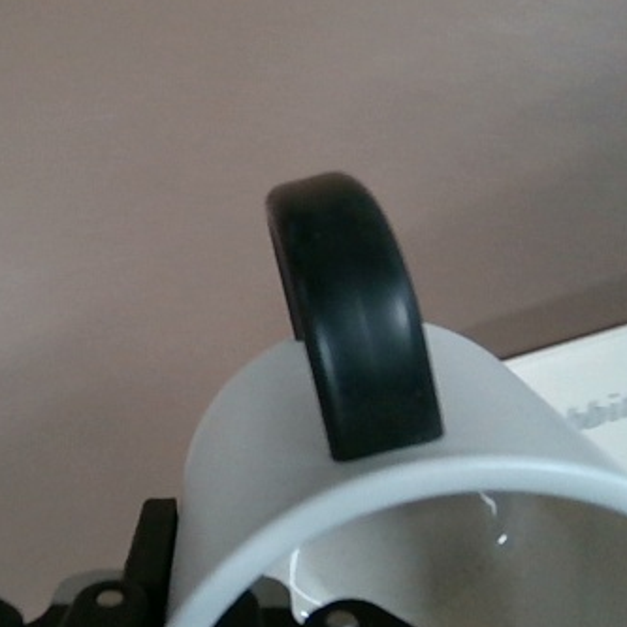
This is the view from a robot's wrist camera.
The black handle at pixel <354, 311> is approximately 17 millimeters in width.
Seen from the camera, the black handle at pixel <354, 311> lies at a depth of 100 millimeters.
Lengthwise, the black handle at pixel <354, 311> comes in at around 41 millimeters.
